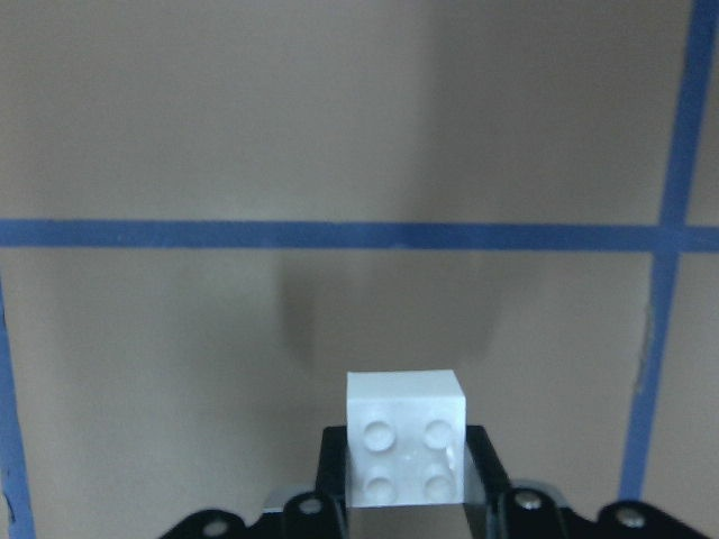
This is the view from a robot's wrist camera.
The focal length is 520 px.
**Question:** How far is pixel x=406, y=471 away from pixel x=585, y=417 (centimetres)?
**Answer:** About 10 cm apart.

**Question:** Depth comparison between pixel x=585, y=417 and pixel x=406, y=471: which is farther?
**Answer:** Pixel x=585, y=417 is the more distant one.

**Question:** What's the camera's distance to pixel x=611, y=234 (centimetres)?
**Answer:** The depth is 19 cm.

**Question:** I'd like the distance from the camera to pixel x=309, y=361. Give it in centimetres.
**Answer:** Roughly 19 cm.

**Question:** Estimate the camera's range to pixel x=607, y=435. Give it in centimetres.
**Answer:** The camera is 20 cm from pixel x=607, y=435.

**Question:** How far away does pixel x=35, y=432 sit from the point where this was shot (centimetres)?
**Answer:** Somewhere near 19 cm.

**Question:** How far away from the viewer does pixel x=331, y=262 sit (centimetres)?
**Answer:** About 18 cm.

